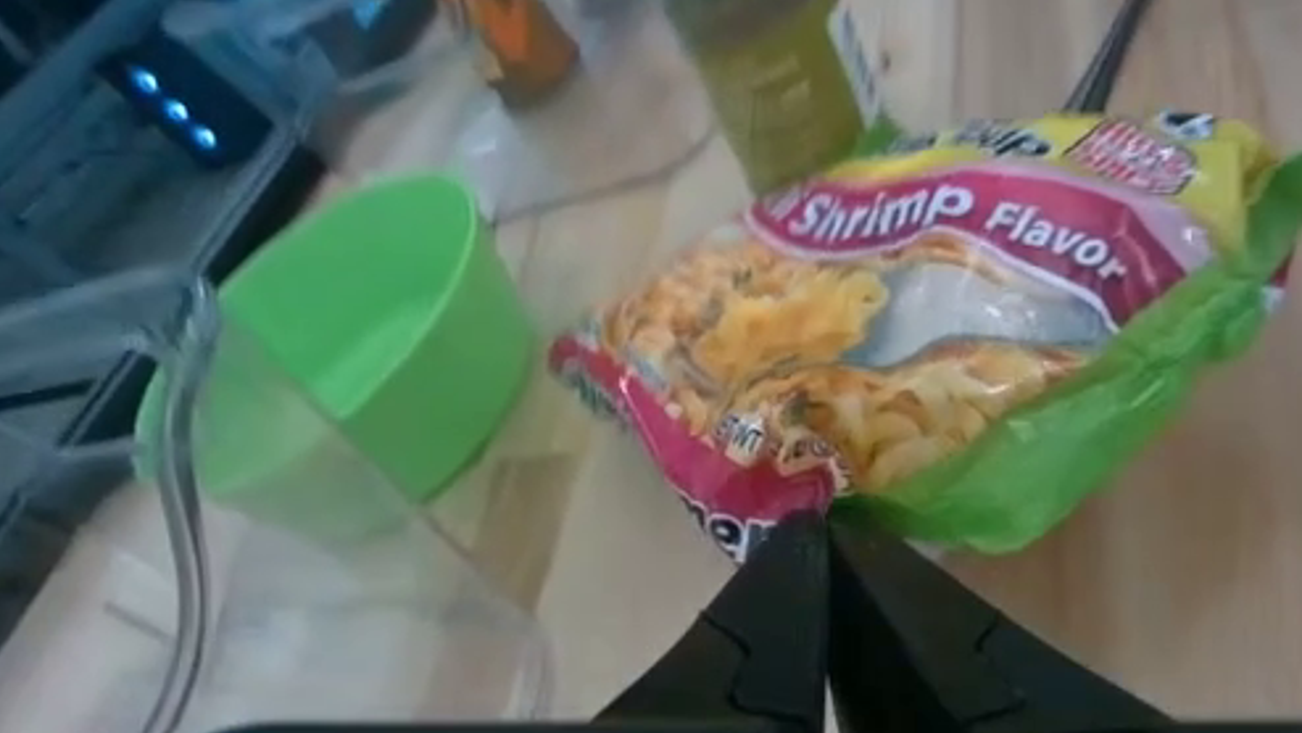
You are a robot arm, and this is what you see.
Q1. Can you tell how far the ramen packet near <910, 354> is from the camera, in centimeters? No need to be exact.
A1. approximately 13 cm

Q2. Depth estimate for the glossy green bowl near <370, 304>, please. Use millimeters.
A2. approximately 309 mm

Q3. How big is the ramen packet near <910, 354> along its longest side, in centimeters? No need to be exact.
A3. approximately 11 cm

